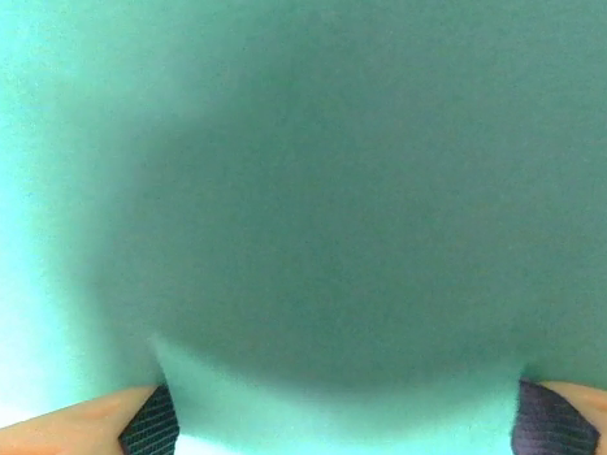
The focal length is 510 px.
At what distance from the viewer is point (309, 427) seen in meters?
0.10

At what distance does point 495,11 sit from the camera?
6.6 cm

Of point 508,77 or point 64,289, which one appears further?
point 64,289

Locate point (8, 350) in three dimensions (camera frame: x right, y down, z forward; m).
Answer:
(-0.054, 0.022, 0.098)

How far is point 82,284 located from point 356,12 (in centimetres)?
6.4

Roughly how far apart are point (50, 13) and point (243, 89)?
0.094ft

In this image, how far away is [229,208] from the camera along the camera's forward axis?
8.2 centimetres

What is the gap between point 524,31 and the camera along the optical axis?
67 mm

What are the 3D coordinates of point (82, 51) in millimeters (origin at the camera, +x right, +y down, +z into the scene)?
(-32, -25, 74)

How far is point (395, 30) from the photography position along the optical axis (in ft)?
0.22

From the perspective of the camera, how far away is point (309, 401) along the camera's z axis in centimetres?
9.5

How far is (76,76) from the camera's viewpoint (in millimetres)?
76

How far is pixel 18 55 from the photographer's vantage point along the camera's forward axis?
7.6cm

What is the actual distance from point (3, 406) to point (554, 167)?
0.359 ft

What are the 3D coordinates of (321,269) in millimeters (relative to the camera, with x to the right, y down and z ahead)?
(3, 7, 84)

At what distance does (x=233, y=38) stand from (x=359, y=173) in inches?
1.05

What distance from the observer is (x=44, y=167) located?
0.08 metres

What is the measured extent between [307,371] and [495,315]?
3.5cm
